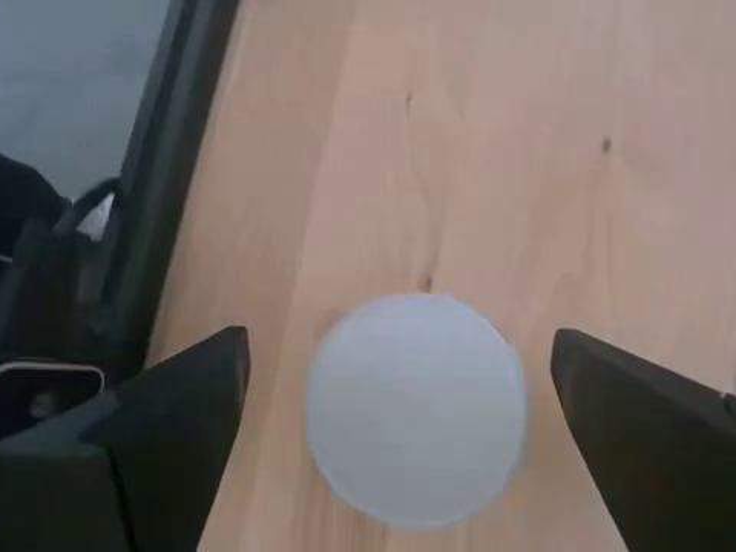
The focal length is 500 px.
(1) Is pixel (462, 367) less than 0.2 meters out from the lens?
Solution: Yep
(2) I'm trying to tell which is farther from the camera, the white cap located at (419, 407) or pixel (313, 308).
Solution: Pixel (313, 308)
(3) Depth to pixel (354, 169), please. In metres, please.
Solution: 0.179 meters
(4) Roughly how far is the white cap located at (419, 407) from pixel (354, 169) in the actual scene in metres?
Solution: 0.104 meters
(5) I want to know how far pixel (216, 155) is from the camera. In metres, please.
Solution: 0.189 meters
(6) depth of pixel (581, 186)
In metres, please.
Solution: 0.168 meters
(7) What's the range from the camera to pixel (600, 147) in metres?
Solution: 0.169 meters
